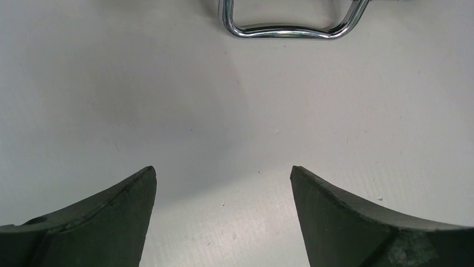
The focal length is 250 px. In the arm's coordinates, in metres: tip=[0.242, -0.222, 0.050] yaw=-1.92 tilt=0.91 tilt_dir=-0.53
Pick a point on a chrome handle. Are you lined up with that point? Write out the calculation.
Chrome handle: at (265, 32)
Where the gripper would land if lowered straight down: (211, 165)
Error right in the image ≈ 0.043 m
Error up in the image ≈ 0.104 m
Image right, in the arm's axes = (cos(yaw), sin(yaw)) = (cos(-1.92), sin(-1.92)) = (-0.342, -0.940)
Image up, in the arm's axes = (-sin(yaw), cos(yaw)) = (0.940, -0.342)
Move = error right × image right + error up × image up = 0.043 × (-0.342, -0.940) + 0.104 × (0.940, -0.342) = (0.083, -0.076) m
Goal = tip + move = (0.242, -0.222) + (0.083, -0.076) = (0.325, -0.298) m
Distance to move = √(0.083² + (-0.076)²) = 0.113 m
Lined up (within 0.02 m)? 0.113 ≥ 0.02, so no
